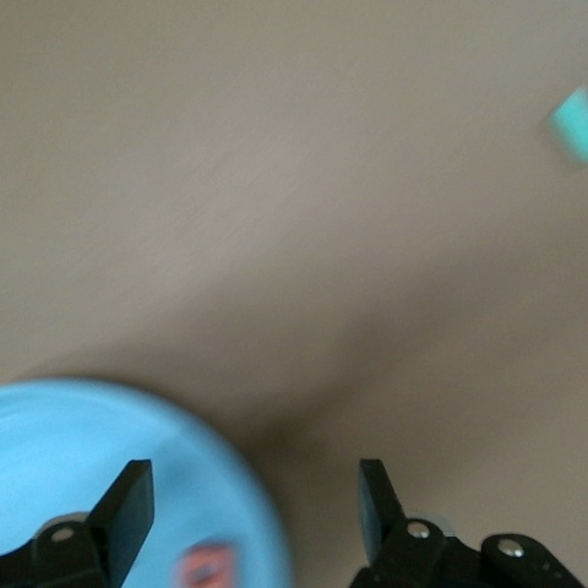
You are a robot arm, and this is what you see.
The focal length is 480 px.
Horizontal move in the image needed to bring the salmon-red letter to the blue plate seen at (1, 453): left.
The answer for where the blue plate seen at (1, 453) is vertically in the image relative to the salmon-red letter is up.
